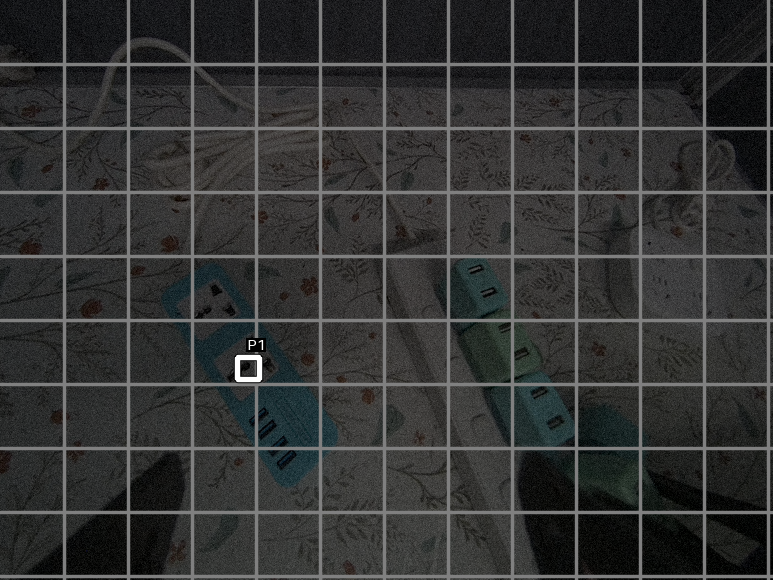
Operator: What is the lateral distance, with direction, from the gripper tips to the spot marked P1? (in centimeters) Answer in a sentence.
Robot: Measured sideways from the fingers, the position of the spot marked P1 is 6.9 cm left.
